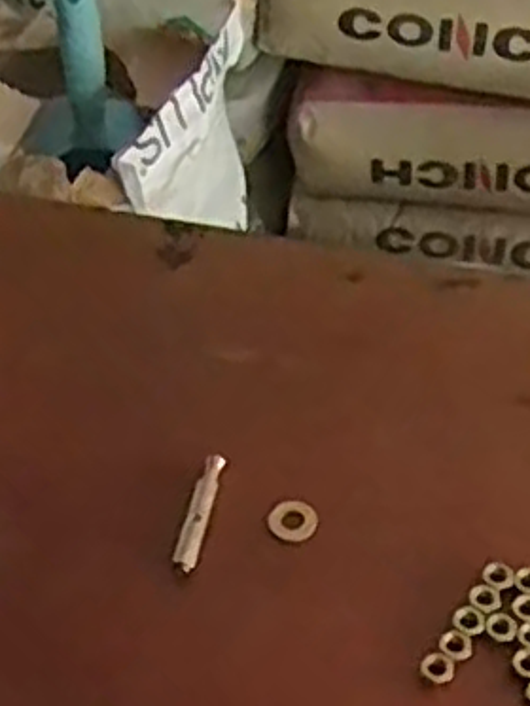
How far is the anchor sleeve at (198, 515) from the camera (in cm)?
38.5
